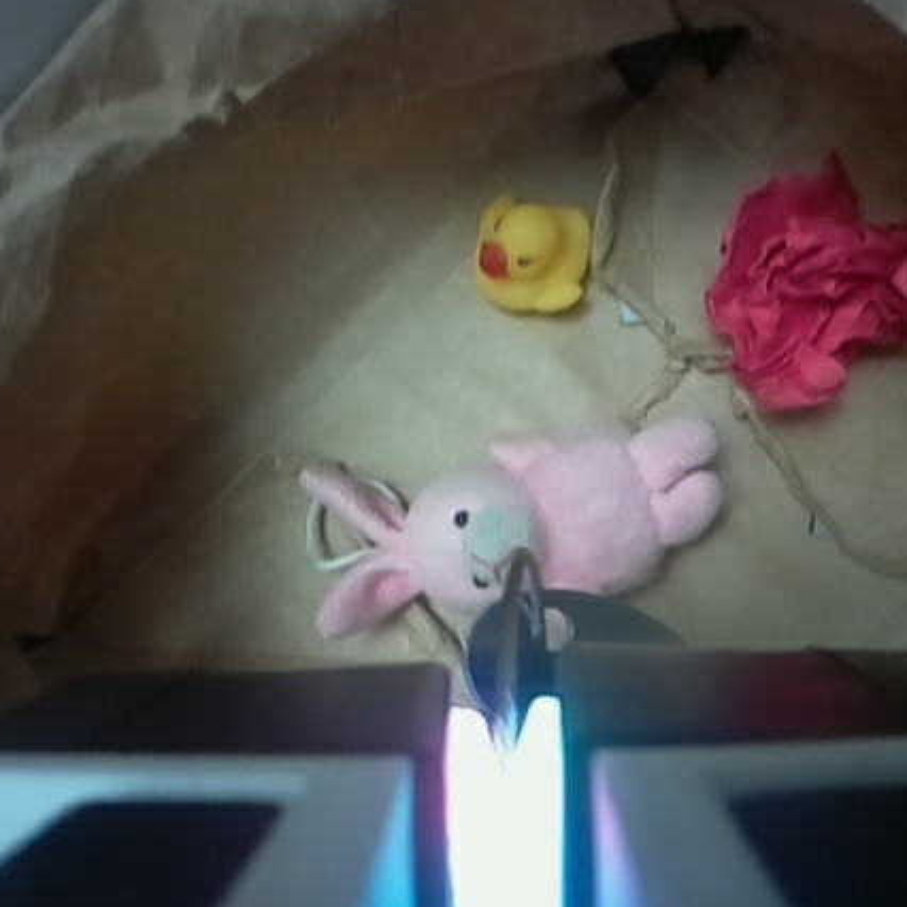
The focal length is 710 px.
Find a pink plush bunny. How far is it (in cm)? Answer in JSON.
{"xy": [554, 524], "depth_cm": 16.8}
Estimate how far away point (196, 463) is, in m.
0.204
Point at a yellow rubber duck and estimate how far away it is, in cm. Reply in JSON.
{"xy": [533, 256], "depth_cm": 18.0}
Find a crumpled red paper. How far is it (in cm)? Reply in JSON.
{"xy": [825, 297], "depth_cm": 16.4}
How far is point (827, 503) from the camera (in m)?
0.188
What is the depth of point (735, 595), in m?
0.189
